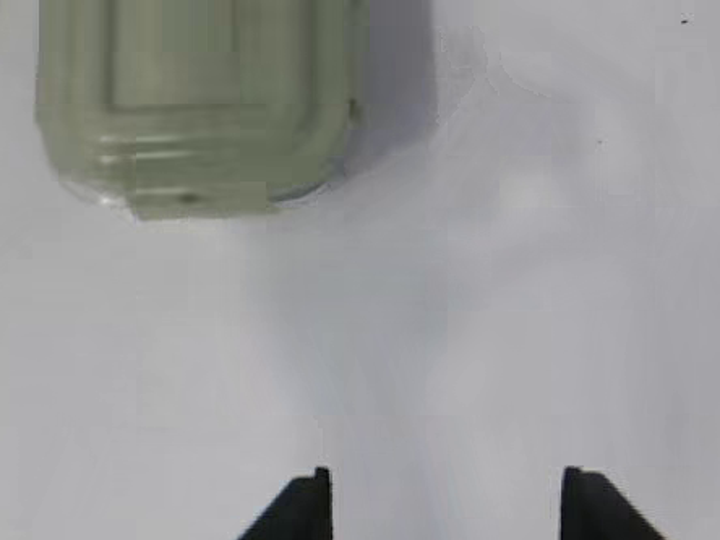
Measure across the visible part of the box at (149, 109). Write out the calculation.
Real size ≈ 10.4 cm
Edge pixels: (36, 109), (359, 109)
Apparent size = 359 - 36 = 323 px
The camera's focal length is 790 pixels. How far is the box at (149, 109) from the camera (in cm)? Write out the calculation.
Distance = focal length * real size / apparent size = 790 * 10.4 / 323 = 25.4 cm
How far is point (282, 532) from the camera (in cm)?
9.7
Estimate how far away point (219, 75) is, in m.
0.26
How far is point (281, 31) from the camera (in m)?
0.26
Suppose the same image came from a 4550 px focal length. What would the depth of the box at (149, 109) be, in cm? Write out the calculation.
Distance = focal length * real size / apparent size = 4550 * 10.4 / 323 = 146.5 cm
